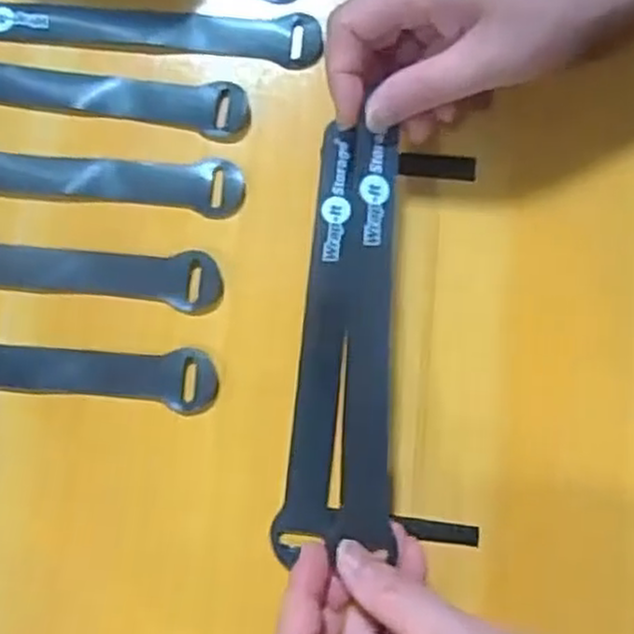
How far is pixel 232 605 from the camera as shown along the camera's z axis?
32.9 cm

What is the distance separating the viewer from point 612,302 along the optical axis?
0.335 m

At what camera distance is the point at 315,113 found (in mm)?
345

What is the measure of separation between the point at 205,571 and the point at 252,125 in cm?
20.7

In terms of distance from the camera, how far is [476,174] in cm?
34.1

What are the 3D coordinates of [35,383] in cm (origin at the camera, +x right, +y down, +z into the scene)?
(-13.2, 3.1, 34.4)

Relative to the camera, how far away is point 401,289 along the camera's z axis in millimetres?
343

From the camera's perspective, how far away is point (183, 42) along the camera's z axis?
35.6 centimetres

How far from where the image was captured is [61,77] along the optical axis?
36.1cm

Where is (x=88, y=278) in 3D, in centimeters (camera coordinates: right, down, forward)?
(-10.8, -1.8, 34.6)

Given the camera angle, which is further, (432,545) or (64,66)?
(64,66)

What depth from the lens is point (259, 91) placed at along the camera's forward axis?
0.350m

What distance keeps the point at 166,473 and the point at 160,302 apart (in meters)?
0.078

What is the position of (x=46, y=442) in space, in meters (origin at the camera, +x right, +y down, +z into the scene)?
(-0.126, 0.058, 0.343)

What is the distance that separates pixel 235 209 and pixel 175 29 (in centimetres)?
9.9

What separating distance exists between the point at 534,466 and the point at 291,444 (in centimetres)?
10.9

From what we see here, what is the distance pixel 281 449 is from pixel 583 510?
136mm

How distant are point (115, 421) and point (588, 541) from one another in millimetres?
219

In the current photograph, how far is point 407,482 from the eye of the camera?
332 mm
